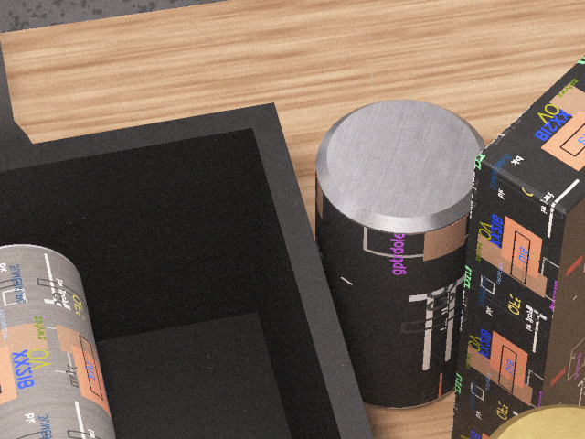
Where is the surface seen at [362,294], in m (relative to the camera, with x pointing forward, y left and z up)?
(0.894, -0.027, -0.029)

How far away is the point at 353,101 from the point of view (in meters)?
1.058

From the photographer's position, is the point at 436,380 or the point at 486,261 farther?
the point at 436,380

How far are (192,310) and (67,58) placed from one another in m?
0.167

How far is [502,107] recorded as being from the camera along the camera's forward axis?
1056mm

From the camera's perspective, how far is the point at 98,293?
0.946m

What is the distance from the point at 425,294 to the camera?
2.920ft

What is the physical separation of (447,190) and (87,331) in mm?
142

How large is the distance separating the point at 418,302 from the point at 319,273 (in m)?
0.062

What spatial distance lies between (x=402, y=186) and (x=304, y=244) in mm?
45

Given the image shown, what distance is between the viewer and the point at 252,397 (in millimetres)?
953

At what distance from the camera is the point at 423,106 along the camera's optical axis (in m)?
0.893

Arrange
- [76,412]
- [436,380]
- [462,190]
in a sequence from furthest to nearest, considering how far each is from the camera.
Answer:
[436,380], [462,190], [76,412]

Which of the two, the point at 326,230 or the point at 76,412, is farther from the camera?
the point at 326,230

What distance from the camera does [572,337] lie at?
0.860 m

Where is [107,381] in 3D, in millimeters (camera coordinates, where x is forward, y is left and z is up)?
(958, 76, -66)

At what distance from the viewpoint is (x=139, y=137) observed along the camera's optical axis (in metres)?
0.886

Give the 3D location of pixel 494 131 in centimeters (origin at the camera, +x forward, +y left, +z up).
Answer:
(104.7, -9.0, 3.9)

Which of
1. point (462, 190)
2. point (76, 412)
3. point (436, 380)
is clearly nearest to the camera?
point (76, 412)

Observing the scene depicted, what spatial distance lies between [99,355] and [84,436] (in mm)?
161

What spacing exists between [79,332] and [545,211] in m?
0.178

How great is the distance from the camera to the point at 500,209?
2.659 feet

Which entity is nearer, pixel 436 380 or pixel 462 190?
pixel 462 190
